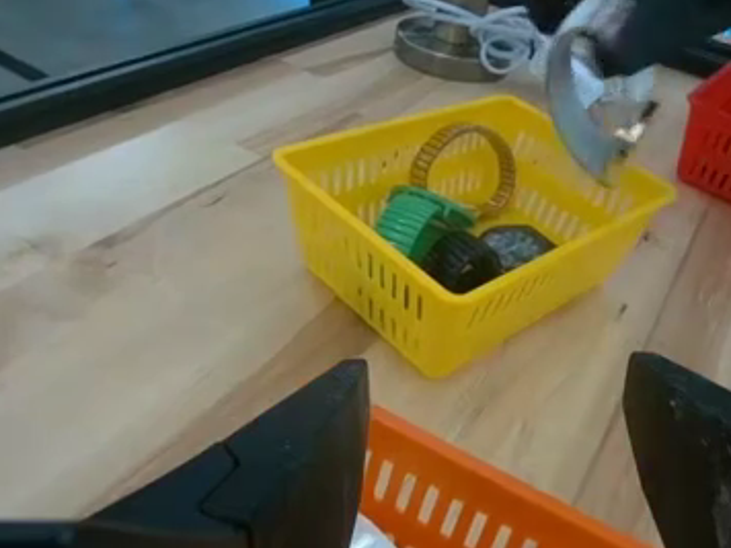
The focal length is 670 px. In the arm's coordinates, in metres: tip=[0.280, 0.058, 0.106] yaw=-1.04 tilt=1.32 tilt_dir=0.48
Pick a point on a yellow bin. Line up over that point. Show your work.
Yellow bin: pixel (397, 286)
Where the gripper would land: below the image
Gap right in the image ≈ -0.014 m
Gap up in the image ≈ 0.118 m
Image right, in the arm's axes = (cos(yaw), sin(yaw)) = (cos(-1.04), sin(-1.04)) = (0.506, -0.862)
Image up, in the arm's axes = (-sin(yaw), cos(yaw)) = (0.862, 0.506)
Move = gap right × image right + gap up × image up = -0.014 × (0.506, -0.862) + 0.118 × (0.862, 0.506) = (0.095, 0.072) m
New position = tip + move = (0.280, 0.058) + (0.095, 0.072) = (0.375, 0.130) m
Distance to move = √(0.095² + 0.072²) = 0.119 m
Lined up already (within 0.02 m)? 0.119 ≥ 0.02, so no
